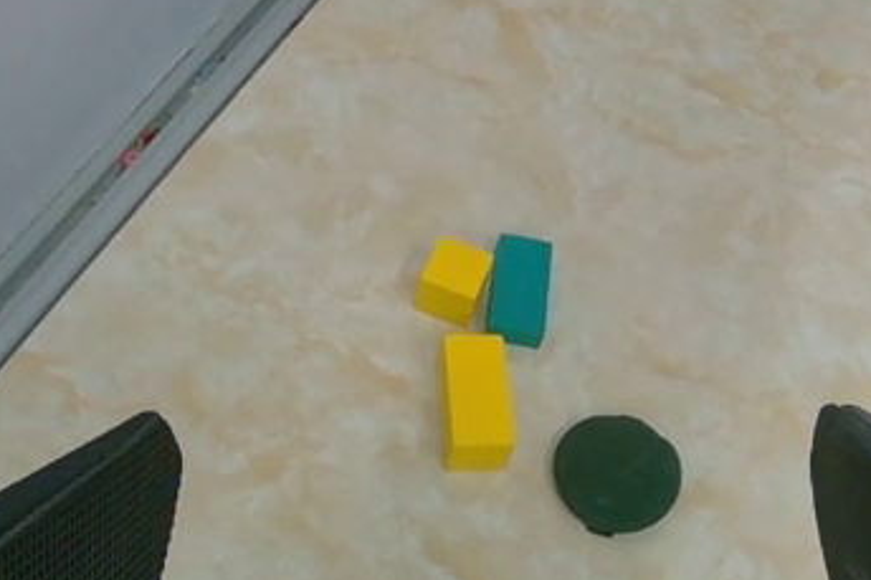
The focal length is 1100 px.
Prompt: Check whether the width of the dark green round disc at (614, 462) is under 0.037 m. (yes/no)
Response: no

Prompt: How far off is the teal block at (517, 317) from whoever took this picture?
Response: about 0.474 m

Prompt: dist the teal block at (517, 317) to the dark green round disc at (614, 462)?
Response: about 0.075 m

